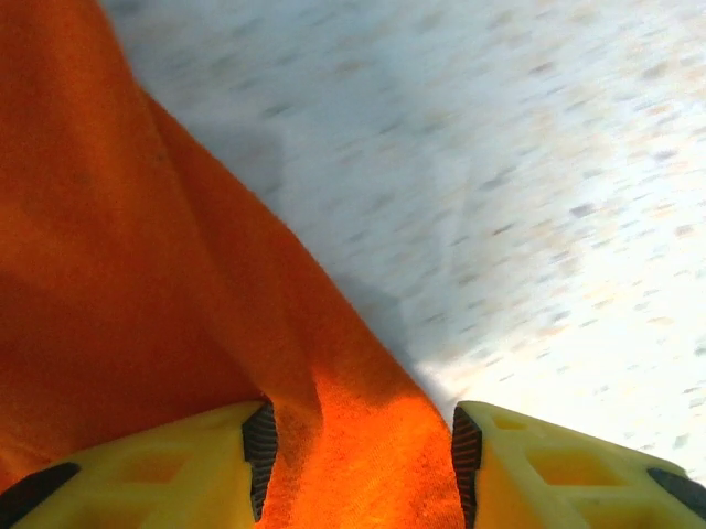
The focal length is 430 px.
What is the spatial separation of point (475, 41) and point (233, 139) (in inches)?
2.28

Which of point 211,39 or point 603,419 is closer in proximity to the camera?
point 211,39

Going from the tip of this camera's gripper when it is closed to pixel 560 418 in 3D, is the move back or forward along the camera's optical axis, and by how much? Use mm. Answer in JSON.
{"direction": "forward", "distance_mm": 30}

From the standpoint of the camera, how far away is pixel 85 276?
7.9cm

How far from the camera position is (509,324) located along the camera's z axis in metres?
0.111

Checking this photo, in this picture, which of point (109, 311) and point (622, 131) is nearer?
point (109, 311)

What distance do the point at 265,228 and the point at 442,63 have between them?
0.053m

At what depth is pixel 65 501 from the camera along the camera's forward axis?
0.056m

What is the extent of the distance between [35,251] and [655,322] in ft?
0.520

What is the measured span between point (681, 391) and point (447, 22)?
0.135 meters

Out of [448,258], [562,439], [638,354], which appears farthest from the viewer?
[638,354]

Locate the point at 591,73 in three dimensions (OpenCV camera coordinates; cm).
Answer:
(6.0, -4.8, 10.6)

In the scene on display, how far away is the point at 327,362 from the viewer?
9.5cm

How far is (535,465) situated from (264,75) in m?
0.084

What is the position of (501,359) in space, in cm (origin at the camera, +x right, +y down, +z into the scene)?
(3.9, 2.5, 11.2)

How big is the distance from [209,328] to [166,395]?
0.054 feet

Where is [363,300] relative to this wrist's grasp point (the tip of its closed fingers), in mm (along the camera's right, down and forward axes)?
(1, -26, 4)

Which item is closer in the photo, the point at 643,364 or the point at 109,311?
the point at 109,311

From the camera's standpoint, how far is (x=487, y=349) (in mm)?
110

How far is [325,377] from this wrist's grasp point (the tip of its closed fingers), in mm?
12

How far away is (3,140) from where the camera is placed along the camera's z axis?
0.233 ft

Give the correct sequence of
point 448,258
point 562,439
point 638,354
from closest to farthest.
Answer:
1. point 562,439
2. point 448,258
3. point 638,354

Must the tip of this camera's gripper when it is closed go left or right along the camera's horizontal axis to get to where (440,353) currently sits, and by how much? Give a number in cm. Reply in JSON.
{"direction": "right", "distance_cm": 2.0}

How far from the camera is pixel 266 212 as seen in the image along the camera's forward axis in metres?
0.086

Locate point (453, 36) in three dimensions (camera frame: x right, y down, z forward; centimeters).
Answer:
(2.2, -5.0, 9.3)

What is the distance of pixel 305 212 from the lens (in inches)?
3.53

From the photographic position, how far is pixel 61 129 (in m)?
0.073
